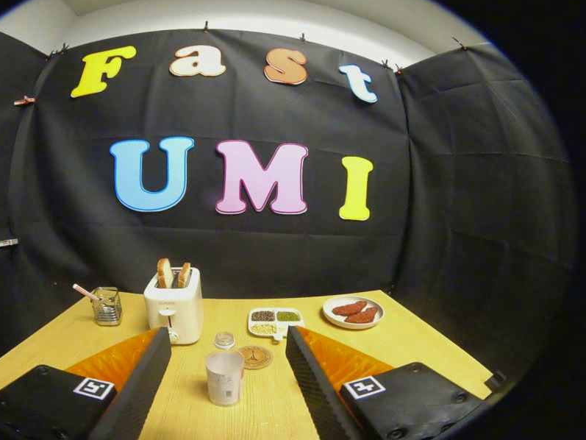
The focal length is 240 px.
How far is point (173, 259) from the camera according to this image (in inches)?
29.08

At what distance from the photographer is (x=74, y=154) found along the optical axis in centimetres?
56.9

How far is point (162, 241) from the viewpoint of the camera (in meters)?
0.72

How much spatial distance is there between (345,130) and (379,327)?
0.88 m

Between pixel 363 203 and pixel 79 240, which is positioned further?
pixel 363 203

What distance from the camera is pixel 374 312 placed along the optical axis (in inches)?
26.12

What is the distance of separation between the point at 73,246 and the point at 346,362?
0.92 metres

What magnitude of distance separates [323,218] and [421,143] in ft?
2.50

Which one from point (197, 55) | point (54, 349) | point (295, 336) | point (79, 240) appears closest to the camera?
point (295, 336)

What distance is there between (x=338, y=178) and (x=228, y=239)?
0.52 m

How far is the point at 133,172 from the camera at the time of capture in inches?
26.43

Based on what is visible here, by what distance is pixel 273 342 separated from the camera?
50.6 cm

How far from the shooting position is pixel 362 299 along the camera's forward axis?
2.478 feet

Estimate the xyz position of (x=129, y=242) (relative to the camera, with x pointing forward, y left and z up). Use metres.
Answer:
(0.669, 0.543, -0.083)

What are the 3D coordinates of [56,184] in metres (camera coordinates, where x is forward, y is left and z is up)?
(0.538, 0.821, 0.170)

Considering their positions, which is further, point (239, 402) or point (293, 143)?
point (293, 143)

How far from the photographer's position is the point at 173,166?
0.72 metres
